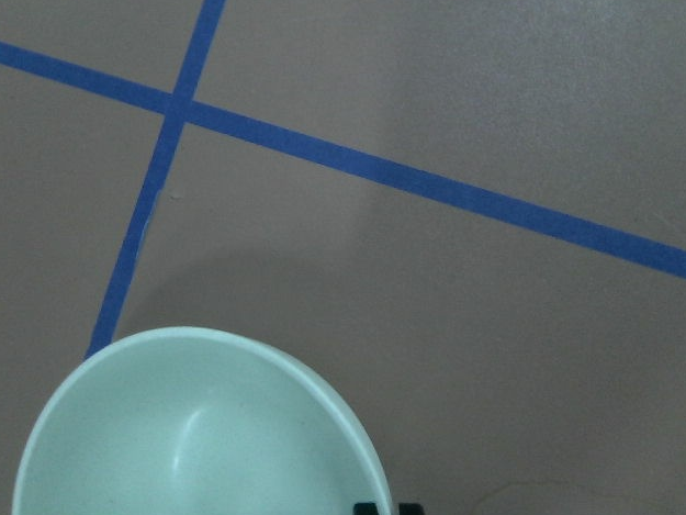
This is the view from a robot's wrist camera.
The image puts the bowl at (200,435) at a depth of 8.1 inches.
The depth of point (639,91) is 7.6 inches.
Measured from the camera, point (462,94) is 8.0 inches away.
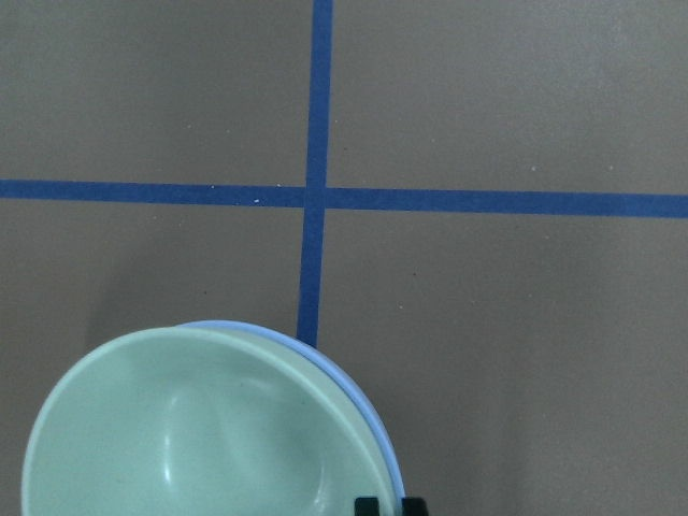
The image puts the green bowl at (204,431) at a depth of 8.4 inches.
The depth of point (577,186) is 8.7 inches.
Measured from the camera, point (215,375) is 8.2 inches away.
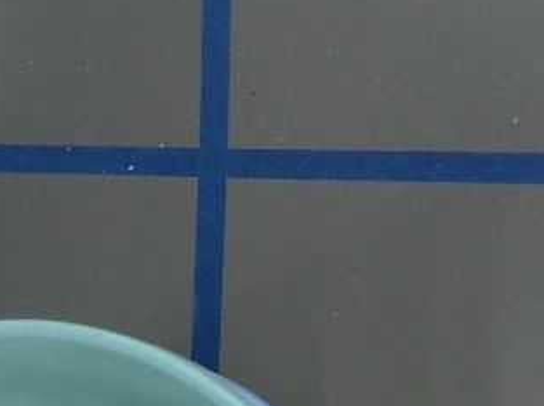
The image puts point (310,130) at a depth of 10.6 inches.
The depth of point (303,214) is 10.6 inches.
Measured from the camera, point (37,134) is 11.3 inches away.
